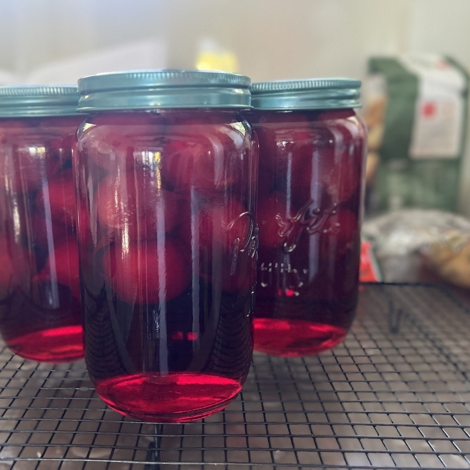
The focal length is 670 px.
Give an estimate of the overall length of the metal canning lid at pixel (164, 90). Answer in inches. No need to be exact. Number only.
3
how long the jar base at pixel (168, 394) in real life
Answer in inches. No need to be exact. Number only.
3
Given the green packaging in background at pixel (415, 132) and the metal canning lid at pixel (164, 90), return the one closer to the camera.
metal canning lid
